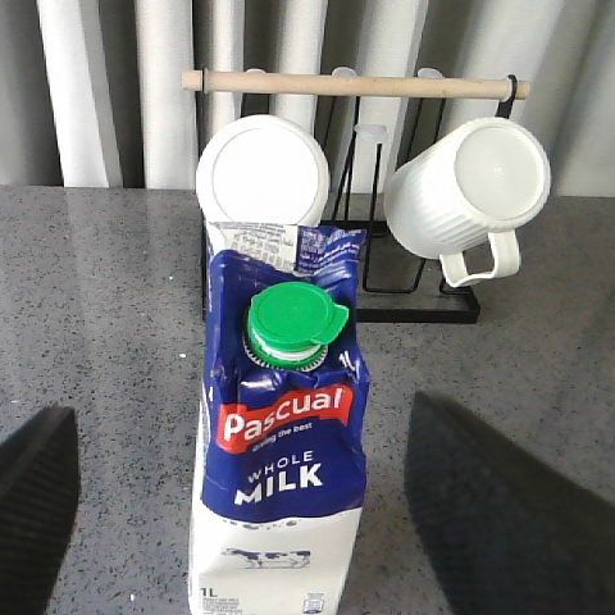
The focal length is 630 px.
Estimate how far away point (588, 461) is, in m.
0.41
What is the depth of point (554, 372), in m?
0.47
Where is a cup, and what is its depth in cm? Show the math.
Position in the image: (477, 186)
Edges: (413, 251), (546, 158)
Span in the image = sqrt((546 - 413)^2 + (251 - 158)^2) = 162 px
True span: about 11.1 cm
Distance from the camera = focal length * true span / span in the image = 630 * 11.1 / 162 = 43.2 cm
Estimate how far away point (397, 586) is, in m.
0.34
